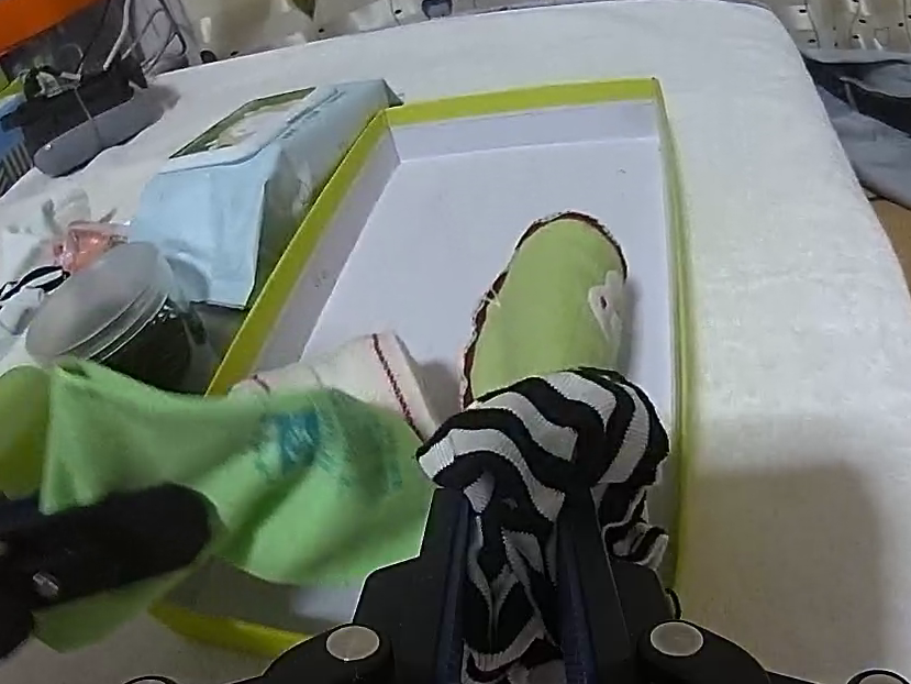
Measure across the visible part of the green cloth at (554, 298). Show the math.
Physical span ≈ 4.5 cm
Endpoints: (476, 315), (624, 284)
Span in pixels = √((624 - 476)² + (315 - 284)²) = 151 px
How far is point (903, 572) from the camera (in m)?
0.153
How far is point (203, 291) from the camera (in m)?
0.266
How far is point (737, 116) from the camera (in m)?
0.344
